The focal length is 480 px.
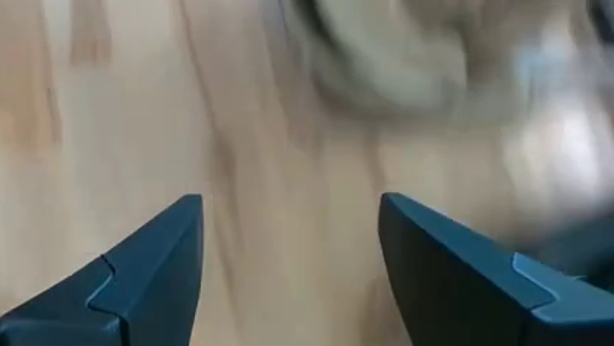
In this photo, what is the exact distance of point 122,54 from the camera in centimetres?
32.9

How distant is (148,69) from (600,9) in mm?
398

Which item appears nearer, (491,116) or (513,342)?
(513,342)

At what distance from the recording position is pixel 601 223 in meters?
0.411

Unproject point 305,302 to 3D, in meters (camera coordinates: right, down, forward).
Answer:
(-0.002, 0.090, 0.339)

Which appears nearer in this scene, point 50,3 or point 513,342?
point 513,342

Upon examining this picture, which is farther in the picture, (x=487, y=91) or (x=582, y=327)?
(x=487, y=91)

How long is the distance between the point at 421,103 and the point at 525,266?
20.5 cm

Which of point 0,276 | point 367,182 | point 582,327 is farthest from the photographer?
point 367,182

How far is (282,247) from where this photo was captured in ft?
1.117

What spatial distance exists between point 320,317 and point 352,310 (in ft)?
0.079

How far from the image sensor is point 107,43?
32.7cm

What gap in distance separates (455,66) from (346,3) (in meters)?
0.109

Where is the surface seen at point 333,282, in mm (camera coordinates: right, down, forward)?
(17, 77, 347)

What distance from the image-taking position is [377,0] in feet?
0.850

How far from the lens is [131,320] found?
0.195 ft

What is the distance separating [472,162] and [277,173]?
157 millimetres

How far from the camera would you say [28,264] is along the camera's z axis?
294 millimetres

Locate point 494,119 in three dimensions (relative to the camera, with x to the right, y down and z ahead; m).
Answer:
(0.151, -0.044, 0.401)

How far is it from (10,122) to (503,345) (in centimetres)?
33.2

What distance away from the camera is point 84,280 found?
0.213 feet

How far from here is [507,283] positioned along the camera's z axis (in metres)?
0.069

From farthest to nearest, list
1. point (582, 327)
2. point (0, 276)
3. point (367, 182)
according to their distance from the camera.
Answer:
1. point (367, 182)
2. point (0, 276)
3. point (582, 327)
